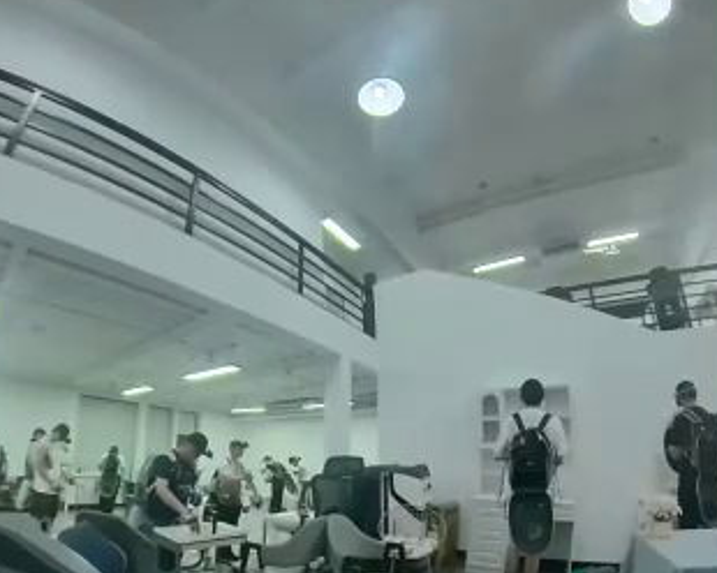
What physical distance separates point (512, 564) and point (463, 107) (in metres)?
6.20

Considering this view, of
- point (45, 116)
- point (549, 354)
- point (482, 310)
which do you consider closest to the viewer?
point (45, 116)

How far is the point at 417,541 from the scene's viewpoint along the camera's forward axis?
8.498 feet

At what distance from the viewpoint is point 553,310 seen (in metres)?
4.36

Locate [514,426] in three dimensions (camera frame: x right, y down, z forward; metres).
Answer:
(1.575, 1.240, 3.290)

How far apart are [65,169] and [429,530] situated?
479.8 cm

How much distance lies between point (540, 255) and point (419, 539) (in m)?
8.29

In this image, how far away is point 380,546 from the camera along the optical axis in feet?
6.06

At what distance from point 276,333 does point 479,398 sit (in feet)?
8.45

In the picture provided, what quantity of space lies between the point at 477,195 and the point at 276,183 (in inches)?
177.69

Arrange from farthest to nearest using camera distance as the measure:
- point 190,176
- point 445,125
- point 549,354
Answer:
1. point 445,125
2. point 549,354
3. point 190,176

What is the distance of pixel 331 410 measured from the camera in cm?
420.1

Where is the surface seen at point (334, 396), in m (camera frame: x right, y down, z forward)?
(-0.261, 1.352, 4.277)

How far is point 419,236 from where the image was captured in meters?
8.94

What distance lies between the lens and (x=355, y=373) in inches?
202.57

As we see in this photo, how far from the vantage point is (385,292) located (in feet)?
18.80

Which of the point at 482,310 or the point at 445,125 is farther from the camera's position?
the point at 445,125

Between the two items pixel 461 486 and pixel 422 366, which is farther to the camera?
pixel 422 366

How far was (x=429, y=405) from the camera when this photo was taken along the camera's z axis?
4573 millimetres

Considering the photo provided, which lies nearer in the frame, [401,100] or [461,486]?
[461,486]

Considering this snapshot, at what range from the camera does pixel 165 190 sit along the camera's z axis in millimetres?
2862

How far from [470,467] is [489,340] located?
1.57 m

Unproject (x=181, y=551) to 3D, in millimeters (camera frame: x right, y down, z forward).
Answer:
(-1184, 1890, 1795)
